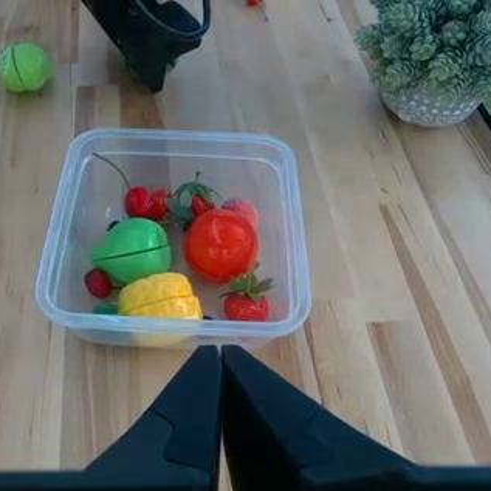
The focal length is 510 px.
Measured against the bushy potted plant, does the red tomato located at (x=220, y=240) sit left or right in the frame? left
To put the bushy potted plant at the red tomato located at (x=220, y=240), which way in the frame must it move? Answer with up or down. down
From this view, does the red tomato located at (x=220, y=240) appear wider than 4.9 inches? no
